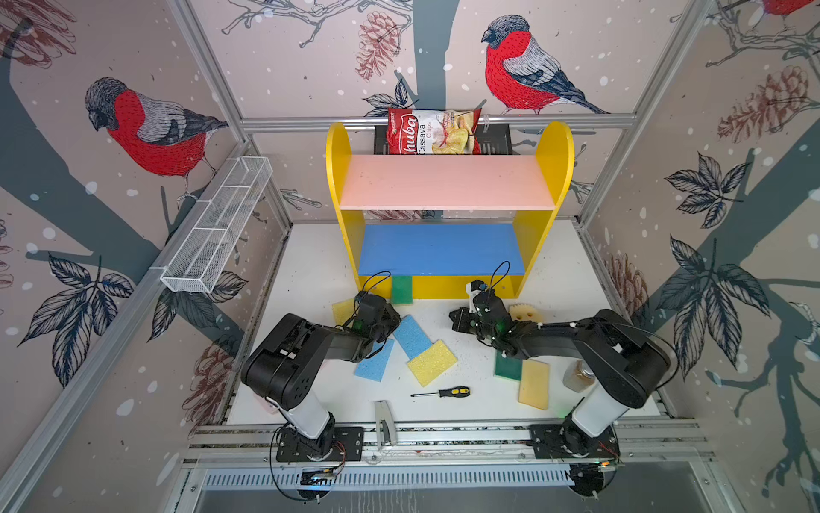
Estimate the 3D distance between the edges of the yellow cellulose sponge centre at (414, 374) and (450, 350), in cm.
12.0
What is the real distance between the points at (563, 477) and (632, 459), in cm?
17.4
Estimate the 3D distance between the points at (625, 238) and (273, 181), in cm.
127.7
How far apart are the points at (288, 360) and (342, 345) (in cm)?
13.8
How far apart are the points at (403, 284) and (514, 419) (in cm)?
48.8
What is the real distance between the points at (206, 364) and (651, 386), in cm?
97.4
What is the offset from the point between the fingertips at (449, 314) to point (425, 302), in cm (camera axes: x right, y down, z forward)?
-7.3, -2.6, 4.7
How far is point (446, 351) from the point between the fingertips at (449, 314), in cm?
10.6
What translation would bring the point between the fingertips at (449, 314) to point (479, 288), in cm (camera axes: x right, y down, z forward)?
7.3, -8.8, -8.1
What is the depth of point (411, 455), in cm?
73.5
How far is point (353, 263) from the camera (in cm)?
86.1
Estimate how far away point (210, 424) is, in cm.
82.4
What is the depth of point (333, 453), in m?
0.73
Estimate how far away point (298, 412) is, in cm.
54.0
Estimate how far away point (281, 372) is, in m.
0.47
